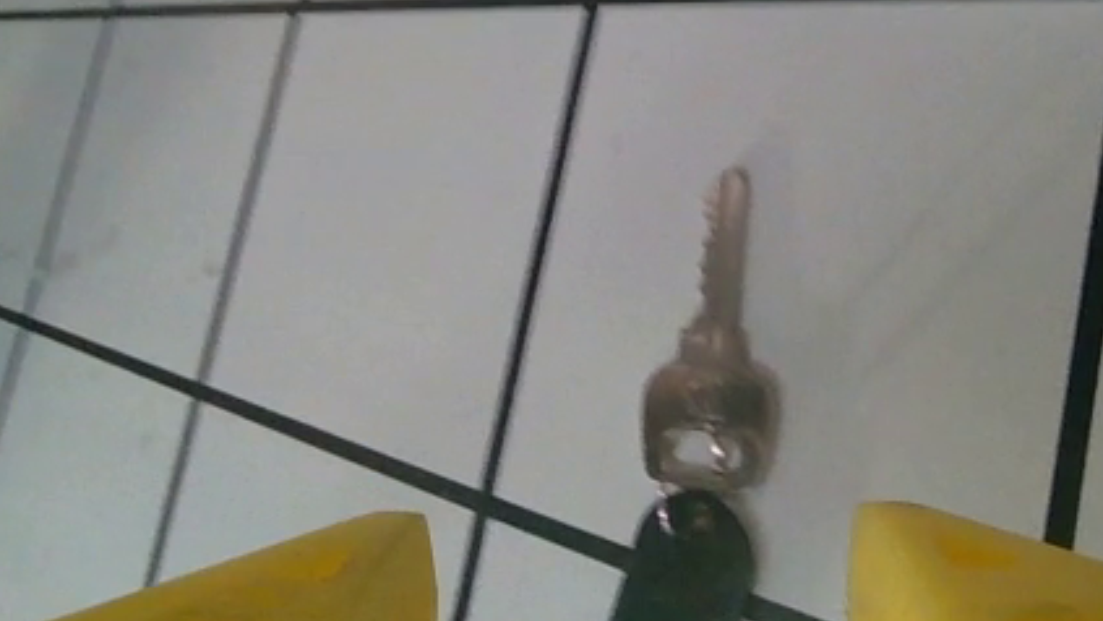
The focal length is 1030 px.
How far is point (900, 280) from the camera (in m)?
0.156
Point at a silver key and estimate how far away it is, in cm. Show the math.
Location: (707, 405)
Edges: (709, 204), (709, 489)
Size in pixels = 489 − 204 = 285 px
Real size ≈ 4.7 cm
Distance from the camera = focal length × real size / size in pixels = 1030 × 4.7 / 285 = 17.0 cm
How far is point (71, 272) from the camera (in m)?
0.306
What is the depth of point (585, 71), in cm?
20.4
